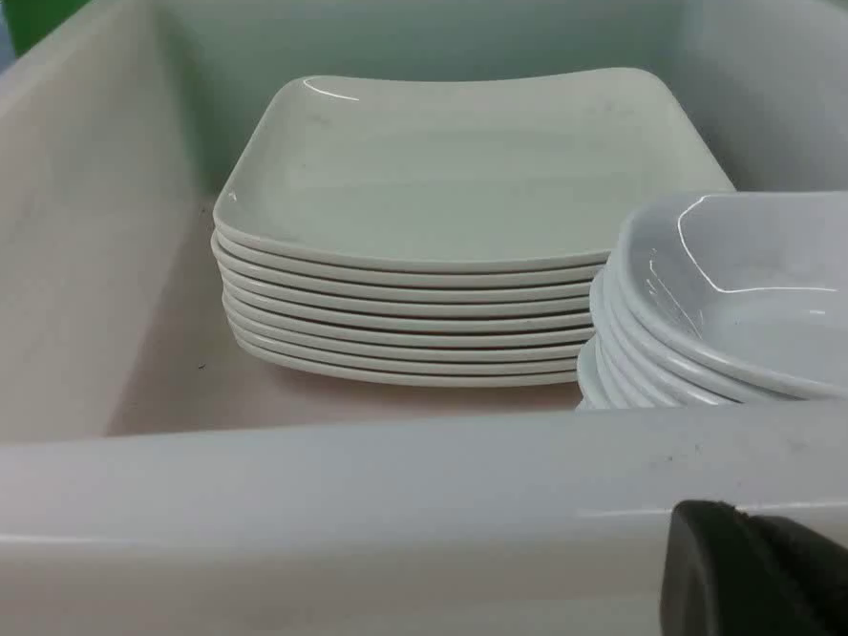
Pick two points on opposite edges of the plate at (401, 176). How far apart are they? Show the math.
Physical span ≈ 23.1 cm
Edges: (227, 179), (718, 166)
Span in pixels = √((718 - 227)² + (179 - 166)²) = 491 px
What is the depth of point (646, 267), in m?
0.24
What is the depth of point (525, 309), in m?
0.35
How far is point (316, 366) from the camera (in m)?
0.37
